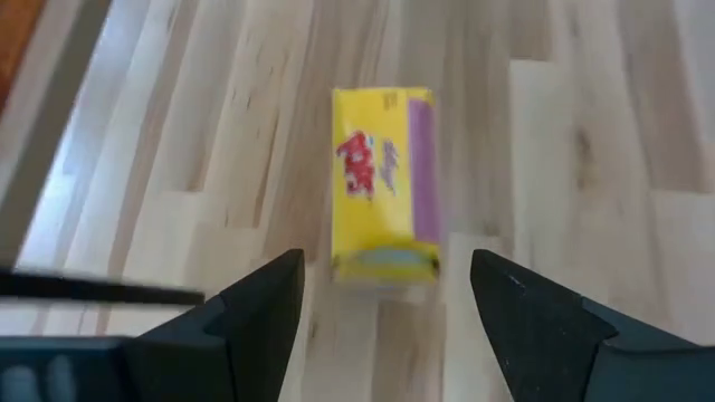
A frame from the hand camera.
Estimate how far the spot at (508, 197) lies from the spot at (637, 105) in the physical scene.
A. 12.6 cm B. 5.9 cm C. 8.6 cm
A
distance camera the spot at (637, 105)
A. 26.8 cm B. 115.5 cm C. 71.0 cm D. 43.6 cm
A
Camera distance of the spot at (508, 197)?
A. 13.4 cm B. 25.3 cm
B
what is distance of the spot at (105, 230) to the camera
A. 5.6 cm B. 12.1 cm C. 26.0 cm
C
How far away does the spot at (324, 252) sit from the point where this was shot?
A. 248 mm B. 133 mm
A
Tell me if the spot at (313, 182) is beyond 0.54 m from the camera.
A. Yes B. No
B
